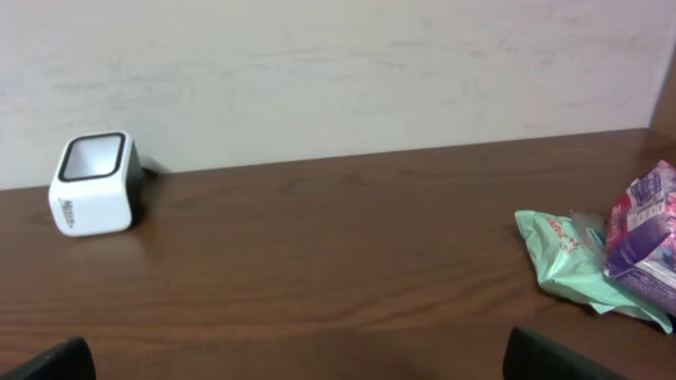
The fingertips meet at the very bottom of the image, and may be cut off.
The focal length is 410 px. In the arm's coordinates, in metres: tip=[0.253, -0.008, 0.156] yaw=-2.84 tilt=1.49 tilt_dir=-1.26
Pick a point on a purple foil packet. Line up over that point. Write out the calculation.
Purple foil packet: pixel (651, 247)
Going straight down, the gripper lands: below the picture
Error right in the picture ≈ 0.235 m
Error up in the picture ≈ 0.167 m
Picture right, in the arm's axes = (cos(yaw), sin(yaw)) = (cos(-2.84), sin(-2.84)) = (-0.955, -0.297)
Picture up, in the arm's axes = (-sin(yaw), cos(yaw)) = (0.297, -0.955)
Move = error right * picture right + error up * picture up = 0.235 * (-0.955, -0.297) + 0.167 * (0.297, -0.955) = (-0.175, -0.229) m
New position = tip + move = (0.253, -0.008) + (-0.175, -0.229) = (0.078, -0.237) m
Length of the move = sqrt((-0.175)^2 + (-0.229)^2) = 0.288 m
Already lined up (within 0.02 m)? 0.288 >= 0.02, so no
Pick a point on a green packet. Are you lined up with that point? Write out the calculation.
Green packet: pixel (567, 253)
Going straight down, the gripper lands: below the picture
Error right in the picture ≈ 0.211 m
Error up in the picture ≈ 0.210 m
Picture right, in the arm's axes = (cos(yaw), sin(yaw)) = (cos(-2.84), sin(-2.84)) = (-0.955, -0.297)
Picture up, in the arm's axes = (-sin(yaw), cos(yaw)) = (0.297, -0.955)
Move = error right * picture right + error up * picture up = 0.211 * (-0.955, -0.297) + 0.210 * (0.297, -0.955) = (-0.139, -0.263) m
New position = tip + move = (0.253, -0.008) + (-0.139, -0.263) = (0.114, -0.271) m
Length of the move = sqrt((-0.139)^2 + (-0.263)^2) = 0.297 m
Lined up (within 0.02 m)? 0.297 >= 0.02, so no
